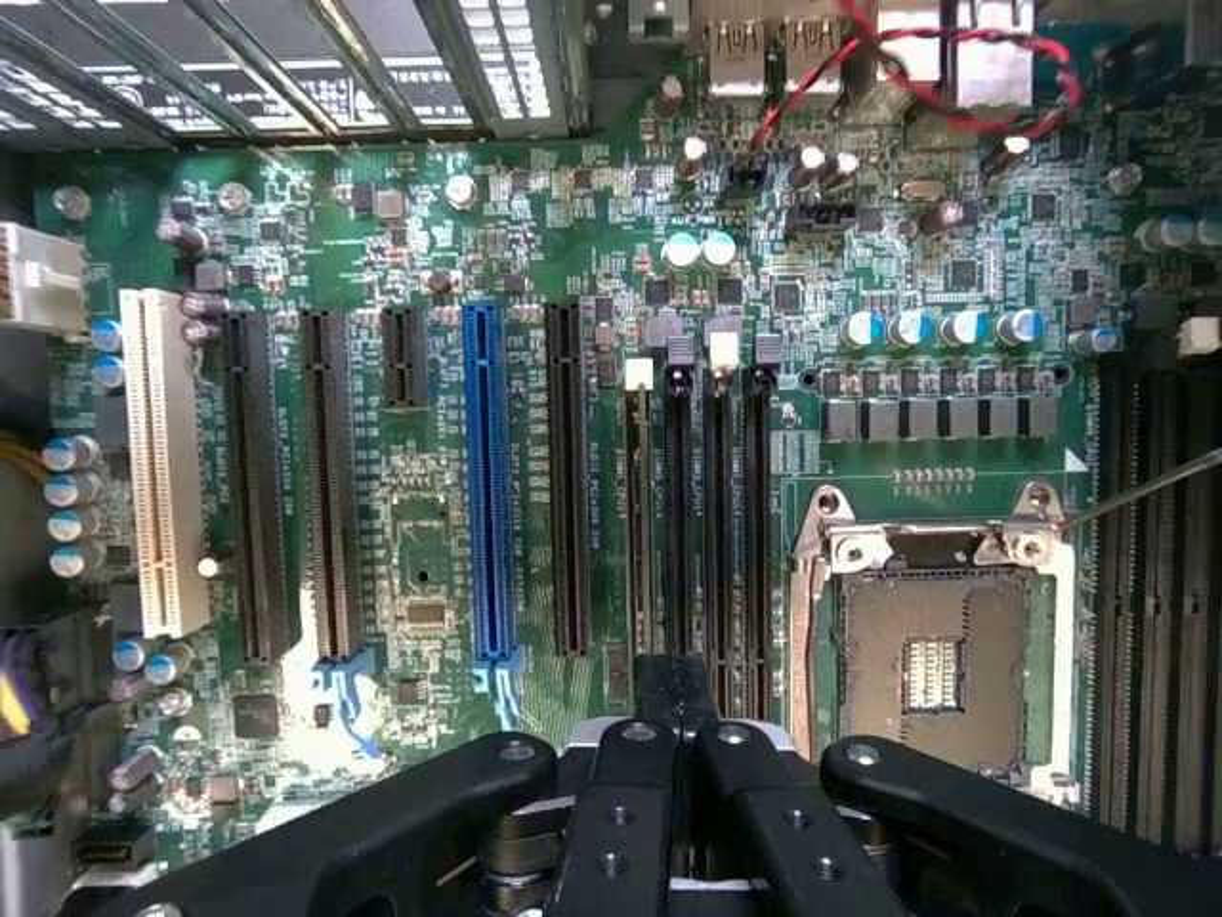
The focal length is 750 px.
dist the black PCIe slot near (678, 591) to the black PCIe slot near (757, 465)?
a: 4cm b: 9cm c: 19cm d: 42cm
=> a
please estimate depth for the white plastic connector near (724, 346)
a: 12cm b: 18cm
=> b
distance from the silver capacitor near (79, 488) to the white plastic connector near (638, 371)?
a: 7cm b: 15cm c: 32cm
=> b
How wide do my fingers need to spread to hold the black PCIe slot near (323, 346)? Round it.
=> 1cm
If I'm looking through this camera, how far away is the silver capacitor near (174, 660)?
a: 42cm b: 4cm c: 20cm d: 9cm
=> c
